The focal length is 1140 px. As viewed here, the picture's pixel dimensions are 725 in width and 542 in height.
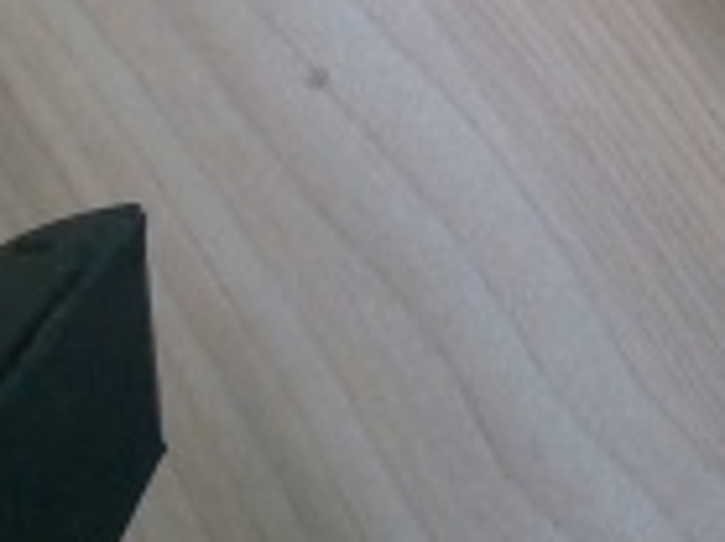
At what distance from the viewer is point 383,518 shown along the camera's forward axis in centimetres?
16.8

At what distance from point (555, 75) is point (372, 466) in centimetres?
7.8

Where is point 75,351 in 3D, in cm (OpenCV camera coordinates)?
(-2.0, 0.5, 8.2)

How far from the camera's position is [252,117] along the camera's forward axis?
0.610 ft

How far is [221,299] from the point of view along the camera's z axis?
0.175m

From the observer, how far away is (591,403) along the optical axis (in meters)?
0.180

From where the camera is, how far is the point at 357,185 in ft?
0.608

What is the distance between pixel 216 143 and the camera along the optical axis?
0.183m

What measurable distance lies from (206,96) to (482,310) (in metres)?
0.056

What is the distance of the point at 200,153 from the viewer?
182 mm

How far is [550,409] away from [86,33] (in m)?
0.095

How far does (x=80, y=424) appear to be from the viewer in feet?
0.272

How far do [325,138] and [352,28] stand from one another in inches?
0.86

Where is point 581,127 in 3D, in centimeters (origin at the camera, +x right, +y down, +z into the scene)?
(3.9, -2.5, 19.7)

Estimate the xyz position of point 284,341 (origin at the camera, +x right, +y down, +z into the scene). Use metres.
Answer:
(-0.011, 0.010, 0.174)

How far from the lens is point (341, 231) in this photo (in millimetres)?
182
